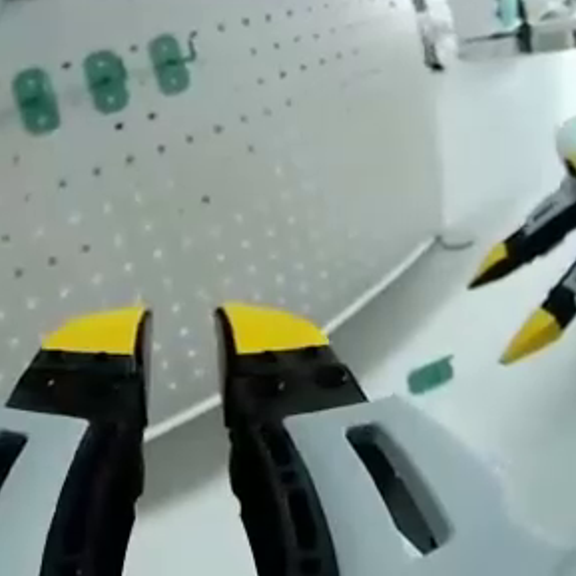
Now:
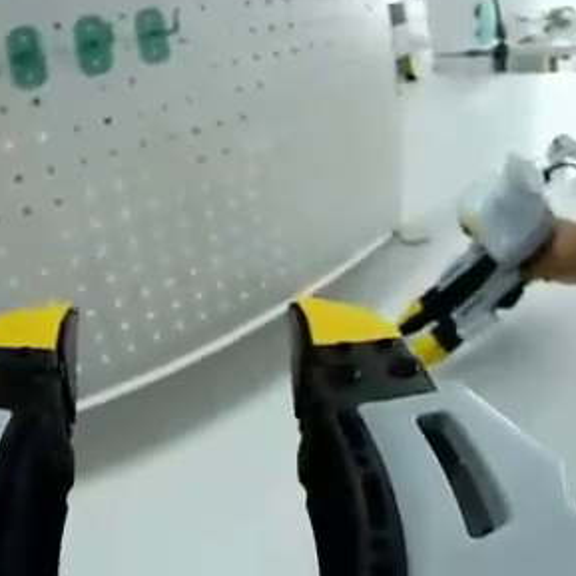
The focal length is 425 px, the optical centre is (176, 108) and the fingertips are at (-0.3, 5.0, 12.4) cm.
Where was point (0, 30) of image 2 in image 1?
[7, 76]
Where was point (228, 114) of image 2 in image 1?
[256, 138]
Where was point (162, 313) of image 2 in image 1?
[203, 350]
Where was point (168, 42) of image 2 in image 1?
[186, 70]
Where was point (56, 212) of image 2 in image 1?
[83, 258]
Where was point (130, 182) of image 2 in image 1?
[159, 220]
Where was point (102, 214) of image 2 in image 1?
[132, 255]
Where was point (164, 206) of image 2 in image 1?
[196, 241]
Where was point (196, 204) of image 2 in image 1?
[230, 235]
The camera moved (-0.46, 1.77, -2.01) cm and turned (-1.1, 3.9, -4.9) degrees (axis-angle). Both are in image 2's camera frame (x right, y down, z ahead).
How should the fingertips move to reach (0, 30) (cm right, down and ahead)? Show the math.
In image 1: (7, 76)
Lens distortion: too large to triangulate
Depth by eye: about 28.1 cm
Right of the camera: about -12.5 cm
Down from the camera: about -5.5 cm
Offset = (right, down, depth) - fingertips = (-12.5, -5.5, 28.1) - (-0.3, 5.0, 12.4) = (-12.2, -10.5, 15.7) cm
Would closing now pinch that exact spot? no
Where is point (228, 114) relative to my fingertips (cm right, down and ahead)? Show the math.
In image 1: (256, 138)
Lens distortion: small
With the camera's turn undone = (256, 138) rotated by (1.1, -3.9, 4.9) degrees = (224, 135)
Disparity in y = 135 - 114 = 21 px
Pixels from centre = 135 - 108 = 27 px
Depth = (focal length * move down - pixels from centre * move ahead) / disparity = (425 * 1.77 - 27 * (-2.01)) / 21 = (752.25 - (-54.27)) / 21 = 806.52 / 21 = 38.4 cm
Right of the camera = (x - centre x) * depth / focal length = (228 - 176) * 38.4 / 425 = 4.7 cm
Down from the camera = (y - centre y) * depth / focal length = (114 - 108) * 38.4 / 425 = 0.5 cm
Offset = (right, down, depth) - fingertips = (4.7, 0.5, 38.4) - (-0.3, 5.0, 12.4) = (5.0, -4.5, 26.0) cm
Would closing now pinch that exact spot? no
